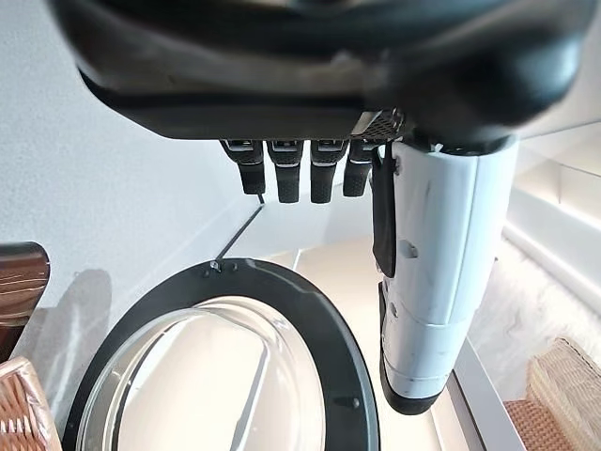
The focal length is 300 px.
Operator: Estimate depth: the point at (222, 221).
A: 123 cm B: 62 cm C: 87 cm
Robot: A
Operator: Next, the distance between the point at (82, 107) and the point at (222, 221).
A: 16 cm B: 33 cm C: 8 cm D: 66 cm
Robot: D
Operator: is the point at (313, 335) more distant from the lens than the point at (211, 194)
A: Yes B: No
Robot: B
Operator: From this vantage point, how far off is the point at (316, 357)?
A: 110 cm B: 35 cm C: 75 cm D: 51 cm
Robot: B
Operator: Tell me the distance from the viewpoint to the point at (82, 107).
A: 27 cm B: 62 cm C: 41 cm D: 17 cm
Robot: B
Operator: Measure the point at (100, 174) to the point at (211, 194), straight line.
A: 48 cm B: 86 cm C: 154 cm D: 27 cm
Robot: A
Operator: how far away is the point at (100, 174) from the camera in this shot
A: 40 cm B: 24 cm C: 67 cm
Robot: C
